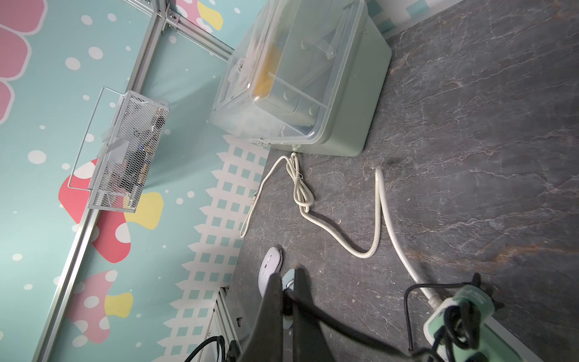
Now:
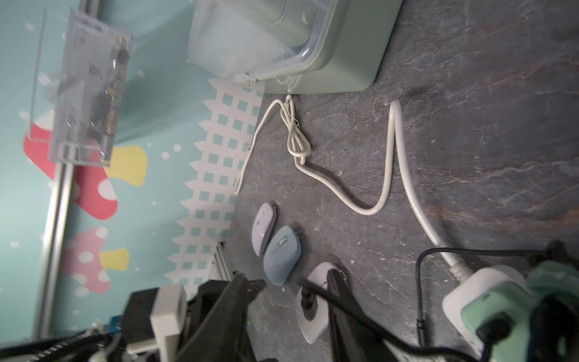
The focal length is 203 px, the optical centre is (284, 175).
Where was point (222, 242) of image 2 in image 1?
[224, 288]
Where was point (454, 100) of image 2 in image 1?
[420, 170]
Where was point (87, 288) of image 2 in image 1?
[87, 337]
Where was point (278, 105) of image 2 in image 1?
[284, 160]
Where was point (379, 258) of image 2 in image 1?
[376, 297]
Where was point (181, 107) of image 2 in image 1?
[198, 159]
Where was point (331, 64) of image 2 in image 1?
[330, 140]
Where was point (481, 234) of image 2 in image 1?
[448, 273]
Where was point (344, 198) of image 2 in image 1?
[344, 243]
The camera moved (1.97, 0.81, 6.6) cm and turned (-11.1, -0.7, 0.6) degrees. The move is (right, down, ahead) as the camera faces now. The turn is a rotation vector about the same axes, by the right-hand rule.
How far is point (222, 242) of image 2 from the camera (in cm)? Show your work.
In image 1: (224, 288)
Lens distortion: small, but non-square pixels can throw off triangulation
Depth ~ 74.1 cm
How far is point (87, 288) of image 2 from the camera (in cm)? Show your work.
In image 1: (87, 337)
Lens distortion: small, but non-square pixels can throw off triangulation
Depth ~ 58.2 cm
